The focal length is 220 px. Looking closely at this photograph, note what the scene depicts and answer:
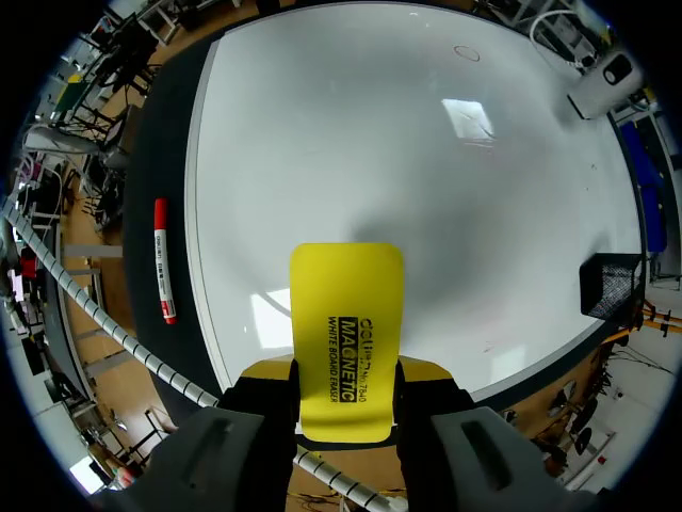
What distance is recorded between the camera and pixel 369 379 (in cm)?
8.8

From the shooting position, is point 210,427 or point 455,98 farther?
point 455,98

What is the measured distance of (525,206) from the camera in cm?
17.4

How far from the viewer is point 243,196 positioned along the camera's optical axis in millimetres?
184

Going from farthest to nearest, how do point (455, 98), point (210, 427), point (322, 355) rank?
point (455, 98)
point (322, 355)
point (210, 427)

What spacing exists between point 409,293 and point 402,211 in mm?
68

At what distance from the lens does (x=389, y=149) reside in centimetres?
17.9

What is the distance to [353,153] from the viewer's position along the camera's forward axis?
0.180m

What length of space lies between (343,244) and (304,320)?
0.034 metres

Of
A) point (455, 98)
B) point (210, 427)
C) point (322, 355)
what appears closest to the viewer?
point (210, 427)

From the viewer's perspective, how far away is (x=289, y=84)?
18.1 cm

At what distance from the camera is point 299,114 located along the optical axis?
0.181m

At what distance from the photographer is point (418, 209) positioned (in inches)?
7.06

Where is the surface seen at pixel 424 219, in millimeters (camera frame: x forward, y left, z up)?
(179, -66, 35)

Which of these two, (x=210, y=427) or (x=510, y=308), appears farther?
(x=510, y=308)

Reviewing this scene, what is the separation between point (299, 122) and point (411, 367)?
0.214 meters

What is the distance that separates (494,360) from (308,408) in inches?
7.77

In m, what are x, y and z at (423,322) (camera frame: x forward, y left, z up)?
(0.181, -0.066, -0.053)

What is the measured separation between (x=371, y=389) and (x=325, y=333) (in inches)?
1.35

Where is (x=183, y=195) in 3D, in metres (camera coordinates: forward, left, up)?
(0.192, 0.179, 0.072)

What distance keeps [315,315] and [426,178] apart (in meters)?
0.154

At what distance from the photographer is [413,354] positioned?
0.182 meters

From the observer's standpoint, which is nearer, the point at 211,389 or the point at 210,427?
the point at 210,427
